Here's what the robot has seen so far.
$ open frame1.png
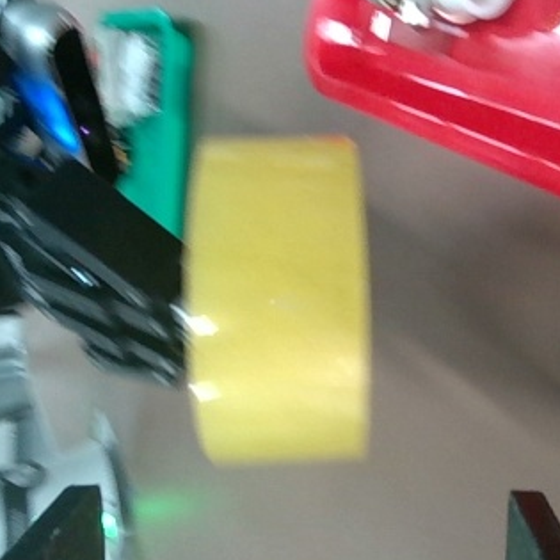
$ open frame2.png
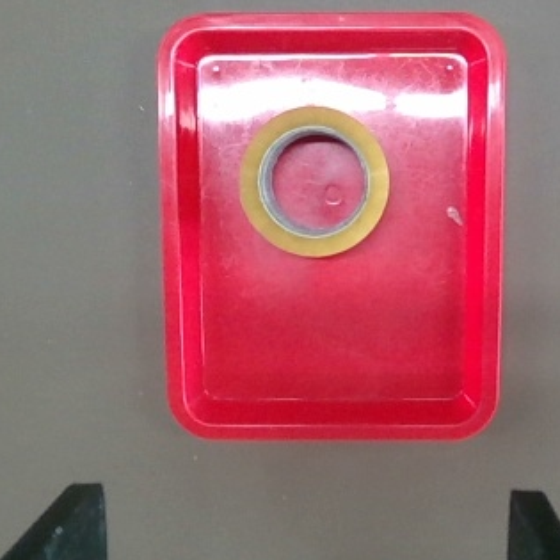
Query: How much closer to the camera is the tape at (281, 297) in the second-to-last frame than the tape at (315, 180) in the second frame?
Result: 355 mm
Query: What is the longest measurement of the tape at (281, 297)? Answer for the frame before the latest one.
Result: roughly 106 mm
